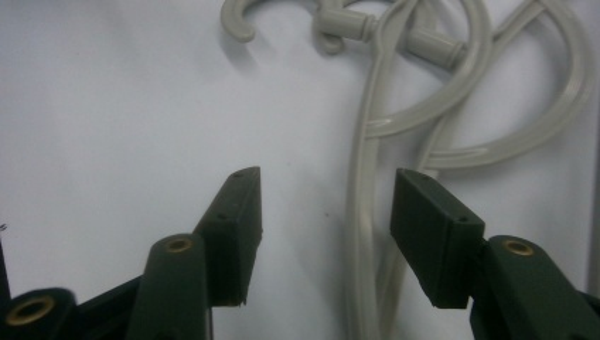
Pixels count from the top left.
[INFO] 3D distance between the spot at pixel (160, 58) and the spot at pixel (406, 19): 13.5 cm
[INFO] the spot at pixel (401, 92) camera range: 15.2 cm
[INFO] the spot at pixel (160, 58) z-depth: 17.0 cm
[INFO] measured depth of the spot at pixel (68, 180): 14.4 cm
